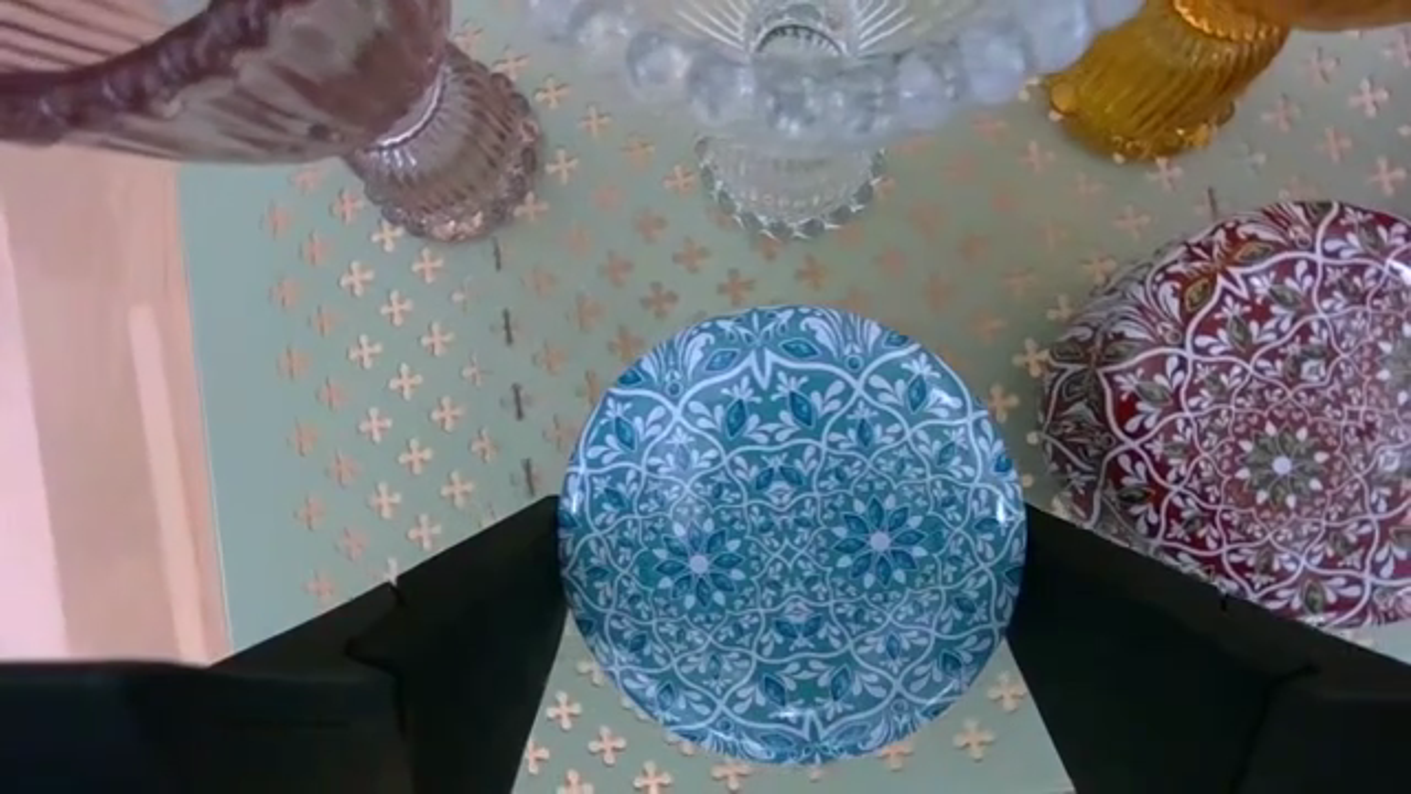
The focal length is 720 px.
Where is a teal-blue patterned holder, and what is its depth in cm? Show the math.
Location: (796, 517)
Opposite edges: (558, 534), (1026, 534)
Size in pixels = 1026 − 558 = 468 px
Actual size ≈ 5.9 cm
Distance = focal length × actual size / size in pixels = 720 × 5.9 / 468 = 9.1 cm
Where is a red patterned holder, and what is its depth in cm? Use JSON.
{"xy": [1257, 409], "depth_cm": 9.9}
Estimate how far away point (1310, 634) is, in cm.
6.5
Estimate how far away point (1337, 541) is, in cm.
9.8
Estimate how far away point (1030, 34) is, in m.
0.070
